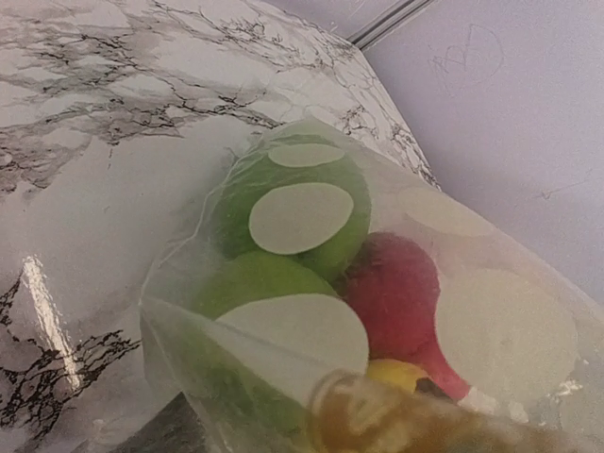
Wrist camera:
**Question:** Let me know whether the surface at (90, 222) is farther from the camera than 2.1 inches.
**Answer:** yes

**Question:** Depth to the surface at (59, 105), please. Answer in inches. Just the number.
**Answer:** 4.8

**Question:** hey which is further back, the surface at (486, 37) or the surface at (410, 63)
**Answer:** surface at (410, 63)

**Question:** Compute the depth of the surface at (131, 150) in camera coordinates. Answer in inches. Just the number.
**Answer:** 5.8

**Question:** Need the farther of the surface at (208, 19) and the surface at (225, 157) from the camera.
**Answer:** surface at (208, 19)

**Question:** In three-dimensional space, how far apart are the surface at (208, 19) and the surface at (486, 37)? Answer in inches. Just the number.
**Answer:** 20.1

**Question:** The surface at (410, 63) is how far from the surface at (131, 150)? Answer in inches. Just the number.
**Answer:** 23.1

